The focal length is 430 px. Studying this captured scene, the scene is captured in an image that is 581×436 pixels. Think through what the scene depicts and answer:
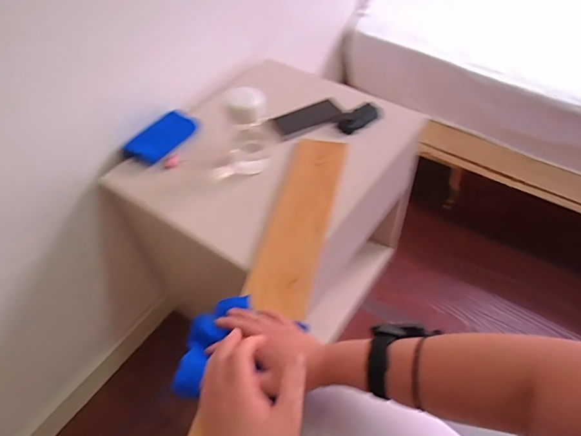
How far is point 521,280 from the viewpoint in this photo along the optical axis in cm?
130.0

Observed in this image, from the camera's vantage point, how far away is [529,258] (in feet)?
4.276

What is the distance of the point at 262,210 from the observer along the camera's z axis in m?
0.775

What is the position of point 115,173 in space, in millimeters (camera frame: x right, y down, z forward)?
(-352, -89, 870)

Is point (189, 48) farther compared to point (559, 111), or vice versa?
point (189, 48)

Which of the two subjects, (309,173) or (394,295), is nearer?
(309,173)

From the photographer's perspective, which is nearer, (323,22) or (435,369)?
(435,369)

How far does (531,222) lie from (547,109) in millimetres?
323

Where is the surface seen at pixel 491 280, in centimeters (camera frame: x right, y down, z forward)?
(62.8, 19.4, 132.6)

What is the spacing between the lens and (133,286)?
111.0 cm

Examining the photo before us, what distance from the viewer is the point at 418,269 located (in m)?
1.291

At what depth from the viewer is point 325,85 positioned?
1026mm

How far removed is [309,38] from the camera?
1393 mm

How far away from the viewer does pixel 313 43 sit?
1410 mm

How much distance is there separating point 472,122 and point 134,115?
41.18 inches

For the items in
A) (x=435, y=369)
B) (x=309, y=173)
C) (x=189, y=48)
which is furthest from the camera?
(x=189, y=48)

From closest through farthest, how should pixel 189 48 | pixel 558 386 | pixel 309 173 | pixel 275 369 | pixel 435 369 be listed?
pixel 558 386
pixel 435 369
pixel 275 369
pixel 309 173
pixel 189 48

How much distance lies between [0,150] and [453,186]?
49.76 inches

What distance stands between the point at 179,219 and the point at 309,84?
0.489 meters

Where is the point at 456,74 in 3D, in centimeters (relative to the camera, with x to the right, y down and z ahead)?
(50.6, -43.8, 130.0)

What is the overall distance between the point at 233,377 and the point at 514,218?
115.9 centimetres

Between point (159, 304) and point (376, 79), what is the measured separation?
102.7 centimetres

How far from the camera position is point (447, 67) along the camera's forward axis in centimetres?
130.4
